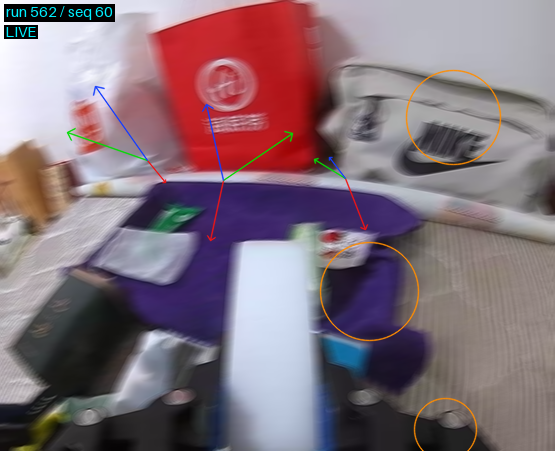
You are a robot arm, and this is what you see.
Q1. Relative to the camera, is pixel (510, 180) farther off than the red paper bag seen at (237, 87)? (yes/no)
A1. No.

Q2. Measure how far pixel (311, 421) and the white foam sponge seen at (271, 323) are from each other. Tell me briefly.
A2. Estimated: 0.035 m.

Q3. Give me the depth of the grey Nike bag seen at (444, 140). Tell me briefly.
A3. Maybe 0.322 m.

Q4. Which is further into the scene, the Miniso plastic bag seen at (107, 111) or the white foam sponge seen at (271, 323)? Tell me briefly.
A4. The Miniso plastic bag is farther.

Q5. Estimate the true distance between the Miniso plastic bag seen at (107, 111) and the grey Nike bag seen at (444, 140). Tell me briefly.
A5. Estimated: 0.506 m.

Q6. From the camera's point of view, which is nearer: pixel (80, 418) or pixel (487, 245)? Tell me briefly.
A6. Pixel (80, 418) is closest.

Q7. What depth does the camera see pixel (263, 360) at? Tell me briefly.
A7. Approximately 0.086 m.

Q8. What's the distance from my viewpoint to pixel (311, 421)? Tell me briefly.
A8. I'd say 0.074 m.

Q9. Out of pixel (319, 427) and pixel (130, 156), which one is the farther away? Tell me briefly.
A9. Farther: pixel (130, 156)

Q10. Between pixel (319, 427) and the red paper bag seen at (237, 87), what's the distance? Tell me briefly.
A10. 0.429 m

